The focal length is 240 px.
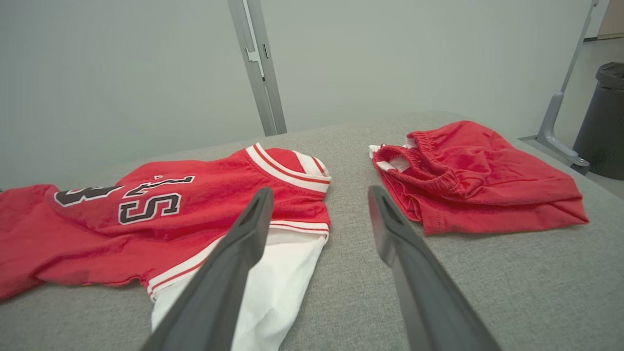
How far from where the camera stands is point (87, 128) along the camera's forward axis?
0.71 metres

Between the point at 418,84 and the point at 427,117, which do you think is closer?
the point at 427,117

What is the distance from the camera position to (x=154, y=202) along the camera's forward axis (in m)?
0.24

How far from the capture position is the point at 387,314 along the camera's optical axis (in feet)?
0.57

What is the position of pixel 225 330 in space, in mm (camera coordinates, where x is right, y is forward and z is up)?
(-22, 61, -40)

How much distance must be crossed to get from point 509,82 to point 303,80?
26.91 inches

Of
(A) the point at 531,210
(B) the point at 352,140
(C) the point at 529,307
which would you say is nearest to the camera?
(C) the point at 529,307

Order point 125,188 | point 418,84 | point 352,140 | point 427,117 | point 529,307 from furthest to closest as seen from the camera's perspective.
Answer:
point 418,84, point 427,117, point 352,140, point 125,188, point 529,307

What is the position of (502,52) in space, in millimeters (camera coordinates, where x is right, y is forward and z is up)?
(596, 716, 381)

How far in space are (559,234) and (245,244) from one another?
0.28m

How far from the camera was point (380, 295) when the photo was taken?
185mm

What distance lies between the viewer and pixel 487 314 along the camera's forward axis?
0.17 m

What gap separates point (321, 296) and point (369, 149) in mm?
222

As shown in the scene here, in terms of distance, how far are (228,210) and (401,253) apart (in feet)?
0.64

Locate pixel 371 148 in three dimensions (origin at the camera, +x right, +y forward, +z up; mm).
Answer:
(86, 340, 38)

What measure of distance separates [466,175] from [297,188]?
16.3 centimetres

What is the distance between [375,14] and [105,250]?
2.468 feet

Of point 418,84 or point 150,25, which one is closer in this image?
point 150,25

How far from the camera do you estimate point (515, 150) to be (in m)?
0.24

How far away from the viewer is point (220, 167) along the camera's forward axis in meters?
0.27

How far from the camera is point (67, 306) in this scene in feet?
0.67

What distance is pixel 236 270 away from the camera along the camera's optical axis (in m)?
0.07
